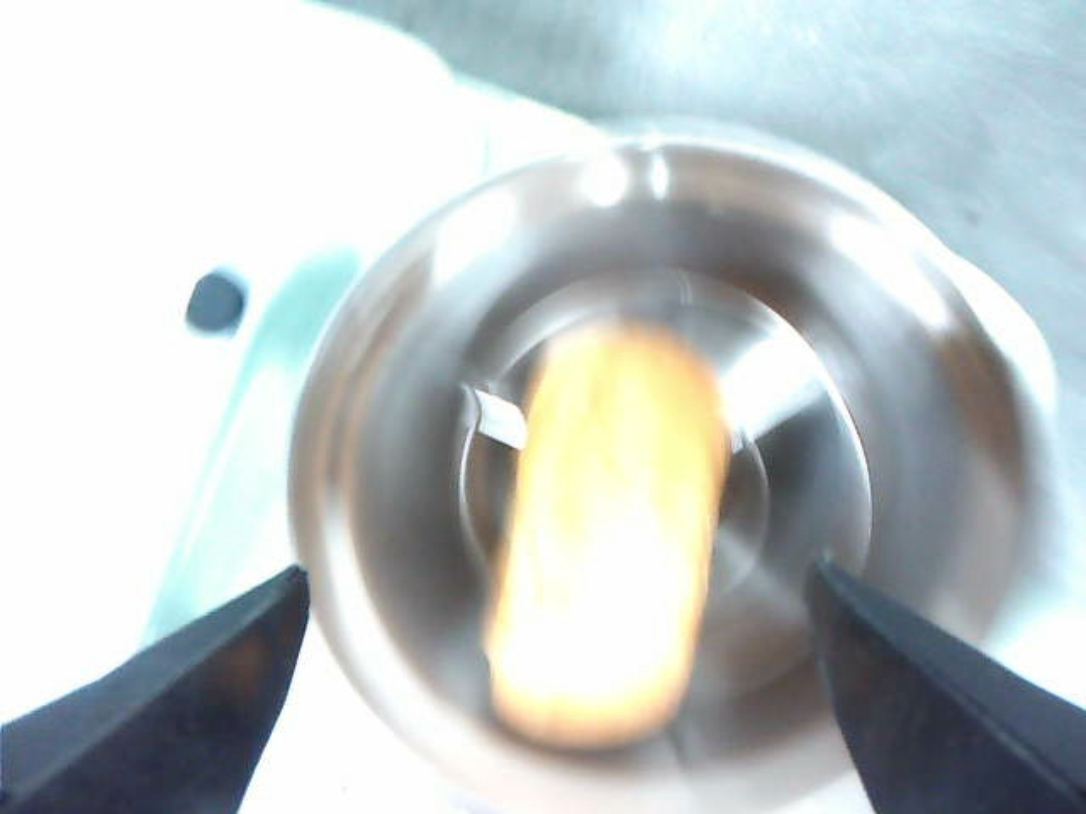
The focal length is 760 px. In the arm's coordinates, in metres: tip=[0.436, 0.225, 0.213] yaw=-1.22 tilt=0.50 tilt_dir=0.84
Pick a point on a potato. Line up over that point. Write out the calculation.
Potato: pixel (608, 526)
Spot straight below the gripper: (609, 554)
Gap right in the picture ≈ -0.001 m
Gap up in the picture ≈ 0.007 m
Picture right, in the arm's axes = (cos(yaw), sin(yaw)) = (cos(-1.22), sin(-1.22)) = (0.344, -0.939)
Picture up, in the arm's axes = (-sin(yaw), cos(yaw)) = (0.939, 0.344)
Move = gap right × picture right + gap up × picture up = -0.001 × (0.344, -0.939) + 0.007 × (0.939, 0.344) = (0.006, 0.003) m
Goal = tip + move = (0.436, 0.225) + (0.006, 0.003) = (0.442, 0.228) m
Distance to move = √(0.006² + 0.003²) = 0.007 m
Lined up before moving (within 0.02 m)? 0.007 < 0.02, so yes
